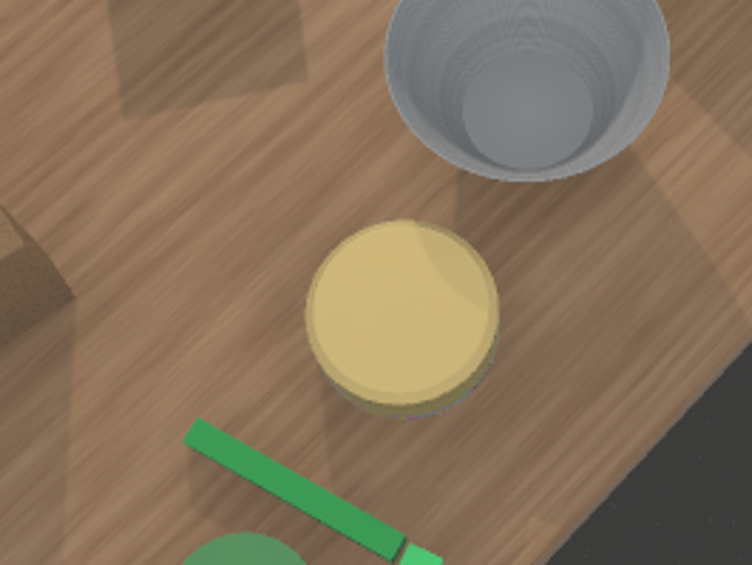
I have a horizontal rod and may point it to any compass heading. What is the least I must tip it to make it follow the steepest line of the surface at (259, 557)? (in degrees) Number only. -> 1
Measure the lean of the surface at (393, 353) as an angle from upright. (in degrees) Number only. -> 90
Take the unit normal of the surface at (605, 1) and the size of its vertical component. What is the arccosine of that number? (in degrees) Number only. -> 62
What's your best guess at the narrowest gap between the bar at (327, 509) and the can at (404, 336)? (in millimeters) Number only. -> 39
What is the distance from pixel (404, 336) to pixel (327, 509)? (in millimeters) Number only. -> 81
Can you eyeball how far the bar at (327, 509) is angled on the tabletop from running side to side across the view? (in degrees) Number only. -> 31
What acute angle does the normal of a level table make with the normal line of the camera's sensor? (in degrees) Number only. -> 21
